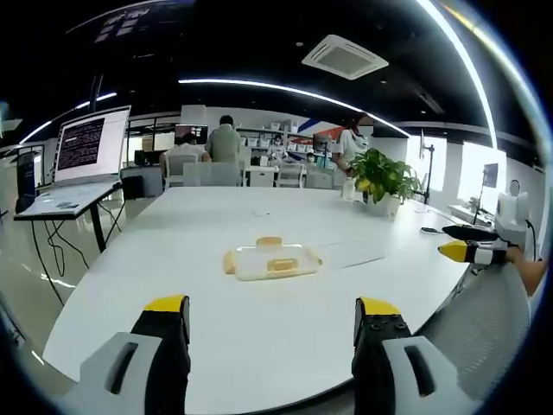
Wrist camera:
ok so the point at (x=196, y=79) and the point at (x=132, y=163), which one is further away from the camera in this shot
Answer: point at (x=132, y=163)
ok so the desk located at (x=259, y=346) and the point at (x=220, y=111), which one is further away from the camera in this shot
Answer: point at (x=220, y=111)
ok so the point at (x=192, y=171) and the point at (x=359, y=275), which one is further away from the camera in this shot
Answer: point at (x=192, y=171)
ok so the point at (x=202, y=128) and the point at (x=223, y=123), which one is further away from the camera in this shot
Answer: point at (x=202, y=128)
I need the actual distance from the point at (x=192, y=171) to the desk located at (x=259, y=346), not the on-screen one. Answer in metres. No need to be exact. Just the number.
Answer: 1.5
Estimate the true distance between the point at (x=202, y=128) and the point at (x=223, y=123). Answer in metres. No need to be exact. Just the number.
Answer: 0.9
